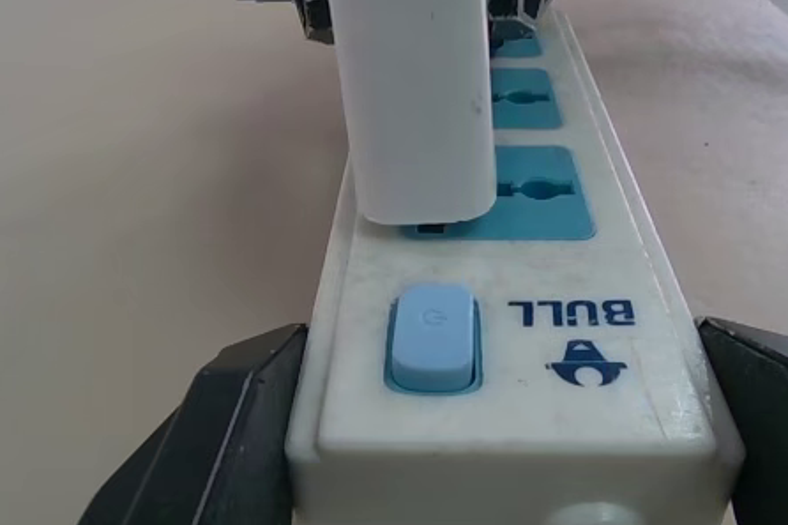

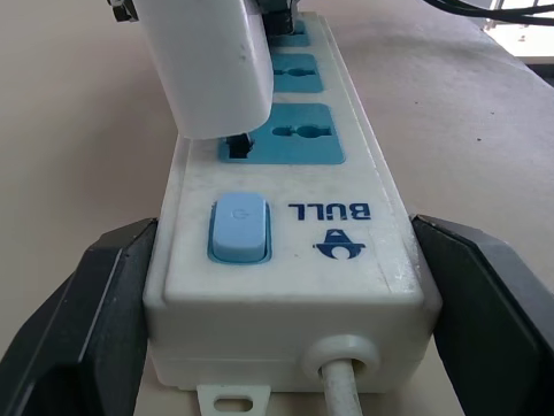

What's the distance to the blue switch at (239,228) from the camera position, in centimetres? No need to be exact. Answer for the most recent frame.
Approx. 9 cm

